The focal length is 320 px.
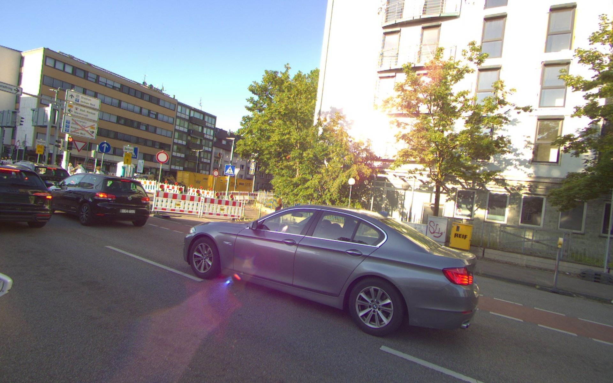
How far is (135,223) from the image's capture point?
10.1 metres

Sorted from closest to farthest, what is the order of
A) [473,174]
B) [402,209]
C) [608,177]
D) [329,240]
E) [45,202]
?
[329,240] < [45,202] < [608,177] < [473,174] < [402,209]

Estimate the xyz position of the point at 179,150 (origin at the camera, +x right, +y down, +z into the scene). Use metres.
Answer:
(-29.56, -10.94, 72.54)

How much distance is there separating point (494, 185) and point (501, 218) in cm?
179

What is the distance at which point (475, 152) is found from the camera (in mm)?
12140

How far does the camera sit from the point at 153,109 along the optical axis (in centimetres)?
6362

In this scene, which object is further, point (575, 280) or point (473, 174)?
point (473, 174)

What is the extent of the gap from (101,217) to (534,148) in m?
19.4

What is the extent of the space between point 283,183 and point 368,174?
211 inches

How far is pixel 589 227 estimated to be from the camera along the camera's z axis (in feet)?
49.9

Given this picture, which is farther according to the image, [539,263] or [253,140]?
[253,140]

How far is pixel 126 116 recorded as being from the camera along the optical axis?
59.2m

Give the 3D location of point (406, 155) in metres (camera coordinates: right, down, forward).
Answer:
(4.46, -1.93, 14.19)

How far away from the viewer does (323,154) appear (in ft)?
60.3

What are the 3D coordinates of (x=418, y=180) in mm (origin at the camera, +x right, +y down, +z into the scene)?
(6647, -1128, 18881)

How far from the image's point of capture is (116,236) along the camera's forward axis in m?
8.01

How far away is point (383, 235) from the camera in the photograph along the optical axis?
4118 millimetres

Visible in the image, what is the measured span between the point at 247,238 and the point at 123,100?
6562cm

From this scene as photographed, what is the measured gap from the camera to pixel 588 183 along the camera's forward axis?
11.4 m

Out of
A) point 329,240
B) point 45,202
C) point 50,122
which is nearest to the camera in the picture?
point 329,240

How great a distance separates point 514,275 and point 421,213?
351 inches

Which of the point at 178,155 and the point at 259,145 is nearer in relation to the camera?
the point at 259,145

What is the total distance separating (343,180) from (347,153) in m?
1.91
